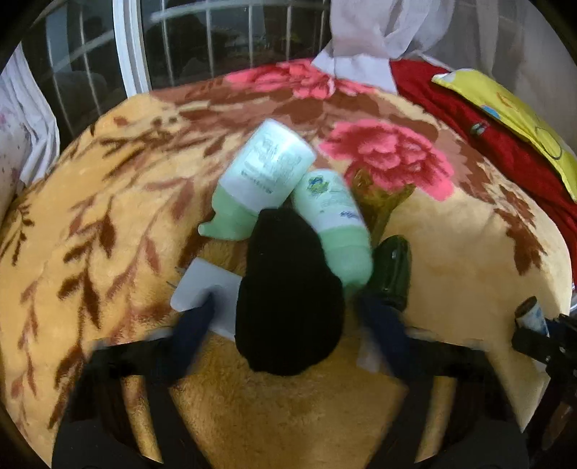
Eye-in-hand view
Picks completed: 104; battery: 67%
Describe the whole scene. A cluster of small items, including pale green bottles with light caps, lies on a tan fabric patterned with brown leaves and pink flowers. Dark, blurry gripper parts are in the foreground, and a red cloth and a yellow item are at the upper right. Behind the fabric are metal bars and some pale cloth.
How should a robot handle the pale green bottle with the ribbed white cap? Grip it gently around its body and keep it steady so that it doesn't knock the items beside it.
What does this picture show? It shows a dark gripper close to a group of small bottles and other items on a floral fabric.
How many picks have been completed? 104 picks have been completed.
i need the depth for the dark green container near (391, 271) 12.4 cm
